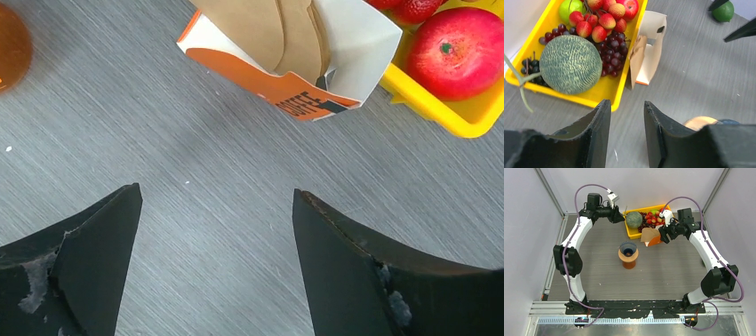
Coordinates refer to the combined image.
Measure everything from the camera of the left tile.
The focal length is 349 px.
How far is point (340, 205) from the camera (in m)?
0.354
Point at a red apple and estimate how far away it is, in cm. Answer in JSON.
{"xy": [455, 44], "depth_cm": 27.3}
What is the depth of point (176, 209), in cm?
34.5
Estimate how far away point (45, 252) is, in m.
0.077
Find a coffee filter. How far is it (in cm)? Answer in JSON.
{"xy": [255, 3], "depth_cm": 24.7}
